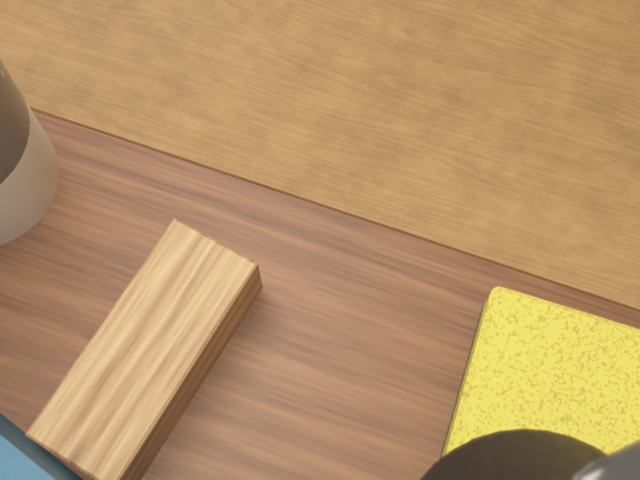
Of point (525, 462) and point (507, 422), the shallower in depth is point (525, 462).
Of point (511, 449) and the block at (149, 356), the shallower in depth is point (511, 449).
In the real scene, point (507, 422) and point (277, 355) are separated by 0.088 metres, point to point.
